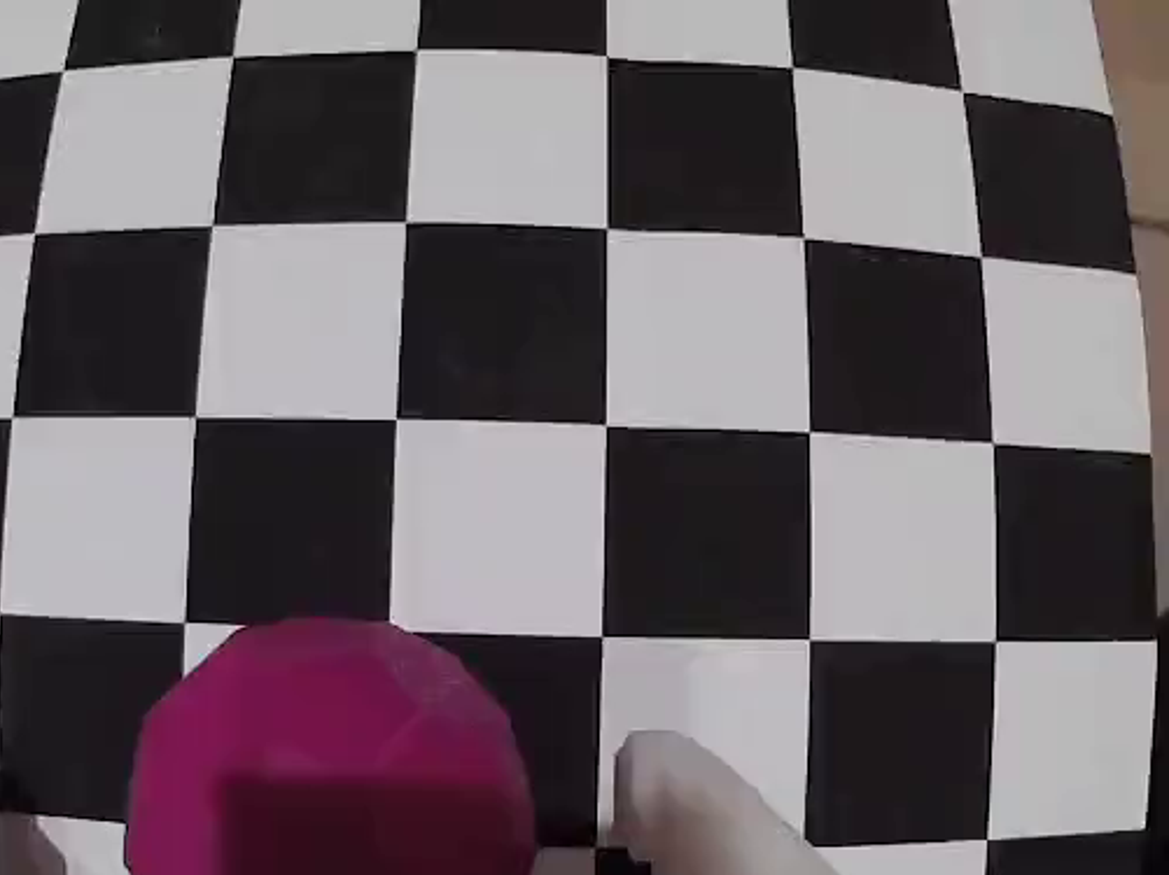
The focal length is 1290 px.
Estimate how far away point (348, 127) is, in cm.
12.7
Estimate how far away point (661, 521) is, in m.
0.12
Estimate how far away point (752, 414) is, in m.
0.12
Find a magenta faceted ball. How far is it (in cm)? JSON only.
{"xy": [332, 841], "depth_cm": 9.7}
